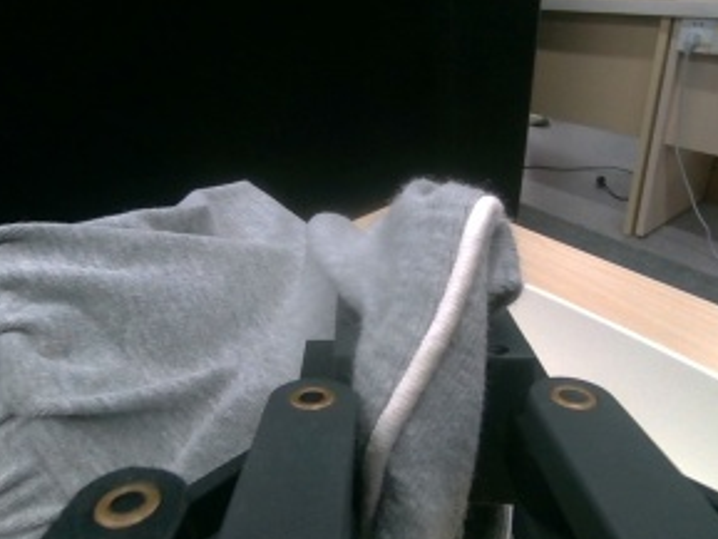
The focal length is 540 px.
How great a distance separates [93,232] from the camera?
16.8cm

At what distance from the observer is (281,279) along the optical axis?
173mm

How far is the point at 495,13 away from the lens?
1.293 meters

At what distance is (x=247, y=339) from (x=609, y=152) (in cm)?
264.6

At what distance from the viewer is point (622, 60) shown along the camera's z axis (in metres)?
1.706

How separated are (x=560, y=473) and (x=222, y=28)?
0.959 m

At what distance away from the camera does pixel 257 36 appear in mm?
934

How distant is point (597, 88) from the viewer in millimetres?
1803

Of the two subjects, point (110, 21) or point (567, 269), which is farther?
point (110, 21)

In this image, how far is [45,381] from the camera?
127 millimetres

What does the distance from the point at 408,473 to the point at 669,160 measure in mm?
2006

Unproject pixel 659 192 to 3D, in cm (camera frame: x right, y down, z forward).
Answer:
(101.4, -26.0, 181.1)

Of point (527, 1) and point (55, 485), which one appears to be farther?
point (527, 1)

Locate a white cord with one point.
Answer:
[431,348]

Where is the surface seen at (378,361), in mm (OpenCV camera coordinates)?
(3, 14, 83)

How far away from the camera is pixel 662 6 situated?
1514 mm

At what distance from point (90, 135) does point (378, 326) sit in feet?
2.755

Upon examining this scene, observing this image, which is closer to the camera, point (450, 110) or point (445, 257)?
point (445, 257)
